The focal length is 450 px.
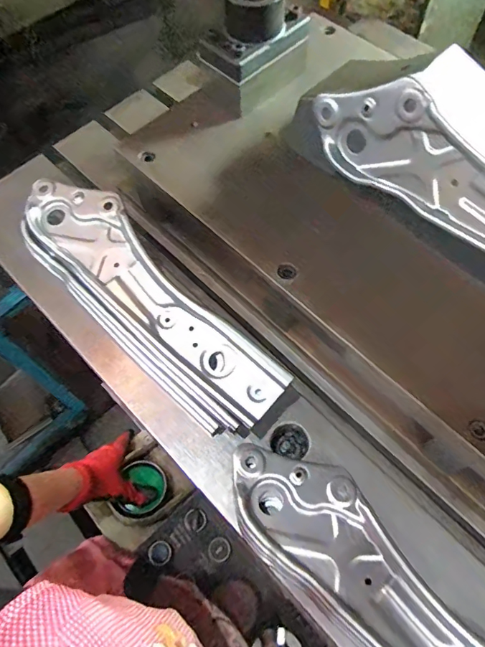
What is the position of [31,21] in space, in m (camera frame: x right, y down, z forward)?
(-1.064, -1.524, 2.299)

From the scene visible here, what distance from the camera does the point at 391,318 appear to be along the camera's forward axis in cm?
52.8

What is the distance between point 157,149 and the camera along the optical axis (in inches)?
23.31

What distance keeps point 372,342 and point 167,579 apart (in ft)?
1.196

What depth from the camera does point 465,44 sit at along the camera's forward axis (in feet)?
3.293

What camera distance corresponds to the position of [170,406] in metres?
0.572

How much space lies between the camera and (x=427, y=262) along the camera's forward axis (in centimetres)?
51.3

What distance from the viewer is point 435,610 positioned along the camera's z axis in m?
0.436

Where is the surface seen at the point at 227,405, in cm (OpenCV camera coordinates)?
(-1.7, 9.4, 51.9)

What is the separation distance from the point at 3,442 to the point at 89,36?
216.1cm

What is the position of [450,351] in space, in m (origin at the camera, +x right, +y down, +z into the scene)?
(0.230, 0.031, 0.503)

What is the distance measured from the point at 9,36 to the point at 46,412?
1.994 metres

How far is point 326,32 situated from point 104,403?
1.239 metres

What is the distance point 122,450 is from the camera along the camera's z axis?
2.139 ft

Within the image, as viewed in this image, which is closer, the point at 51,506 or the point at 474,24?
the point at 51,506

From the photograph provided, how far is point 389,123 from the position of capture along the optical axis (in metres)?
0.455

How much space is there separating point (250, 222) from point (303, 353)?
6.97 inches

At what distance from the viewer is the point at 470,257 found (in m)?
0.494

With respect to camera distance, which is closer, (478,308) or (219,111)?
(478,308)

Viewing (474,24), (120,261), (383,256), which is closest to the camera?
(383,256)

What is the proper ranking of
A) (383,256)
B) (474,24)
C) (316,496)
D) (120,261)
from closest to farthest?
1. (316,496)
2. (383,256)
3. (120,261)
4. (474,24)

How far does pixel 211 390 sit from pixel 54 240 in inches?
11.60

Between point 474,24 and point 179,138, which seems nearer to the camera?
point 179,138
